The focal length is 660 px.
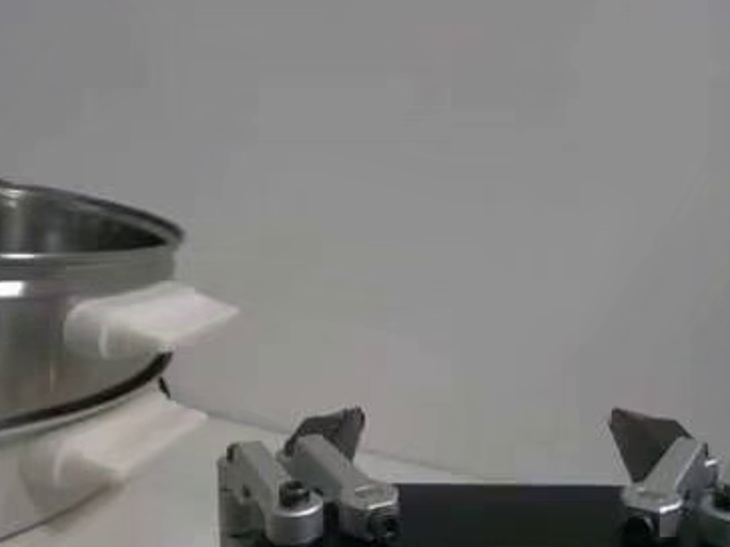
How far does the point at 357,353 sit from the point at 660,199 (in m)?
0.329

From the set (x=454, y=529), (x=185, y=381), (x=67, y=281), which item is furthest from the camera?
(x=185, y=381)

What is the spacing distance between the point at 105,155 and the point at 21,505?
0.468 m

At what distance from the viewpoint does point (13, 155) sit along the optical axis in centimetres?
73.0

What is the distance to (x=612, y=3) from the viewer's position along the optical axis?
1.847ft

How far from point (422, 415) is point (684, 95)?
1.297 ft

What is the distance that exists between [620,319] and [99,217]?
17.73 inches

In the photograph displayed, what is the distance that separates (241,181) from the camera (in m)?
0.672

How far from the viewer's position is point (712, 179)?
56.2 centimetres

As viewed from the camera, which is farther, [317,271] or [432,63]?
[317,271]

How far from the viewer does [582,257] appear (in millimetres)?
601

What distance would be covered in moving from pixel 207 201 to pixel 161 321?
1.261 ft

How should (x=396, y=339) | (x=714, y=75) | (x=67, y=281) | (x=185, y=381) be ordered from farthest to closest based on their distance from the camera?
(x=185, y=381)
(x=396, y=339)
(x=714, y=75)
(x=67, y=281)

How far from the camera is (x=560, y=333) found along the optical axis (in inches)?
24.28

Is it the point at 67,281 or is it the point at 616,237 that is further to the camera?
the point at 616,237

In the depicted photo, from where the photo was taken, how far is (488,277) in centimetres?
62.6

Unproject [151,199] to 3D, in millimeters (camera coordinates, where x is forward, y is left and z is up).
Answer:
(698, 212, 75)

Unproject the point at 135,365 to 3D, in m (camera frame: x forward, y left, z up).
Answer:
(0.353, 0.115, -0.047)

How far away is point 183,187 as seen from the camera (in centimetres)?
68.8

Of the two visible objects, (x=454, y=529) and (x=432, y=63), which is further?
(x=432, y=63)

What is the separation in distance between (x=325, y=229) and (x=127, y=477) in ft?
1.249

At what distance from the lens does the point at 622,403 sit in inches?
24.12

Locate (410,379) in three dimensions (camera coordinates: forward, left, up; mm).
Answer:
(657, -47, -106)
